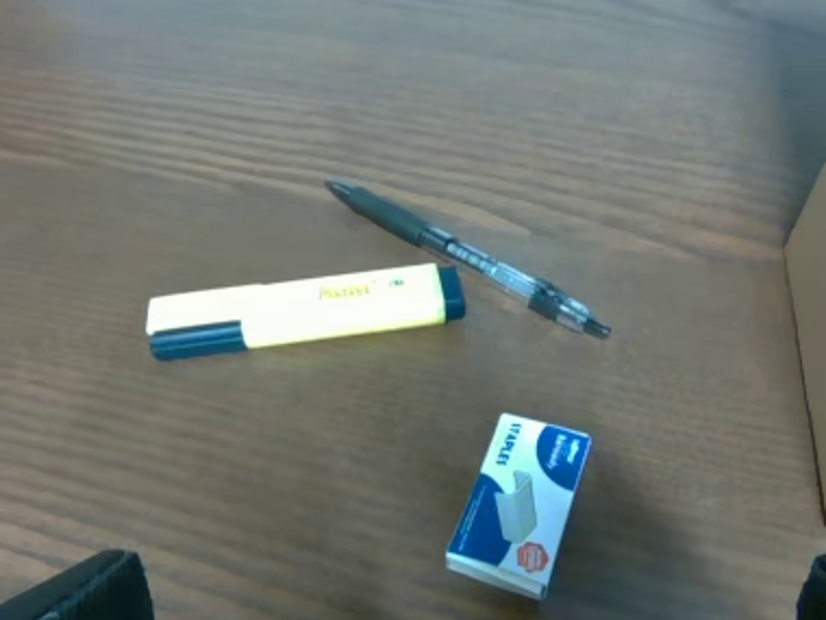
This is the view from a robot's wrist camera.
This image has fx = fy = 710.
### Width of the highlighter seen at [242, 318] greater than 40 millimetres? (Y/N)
N

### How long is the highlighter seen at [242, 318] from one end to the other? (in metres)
It's 0.116 metres long.

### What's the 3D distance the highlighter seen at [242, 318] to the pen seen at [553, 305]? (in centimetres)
Close to 11.7 centimetres.

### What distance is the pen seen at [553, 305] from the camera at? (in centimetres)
About 27.7 centimetres.

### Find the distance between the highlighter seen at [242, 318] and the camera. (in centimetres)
Its depth is about 25.8 centimetres.

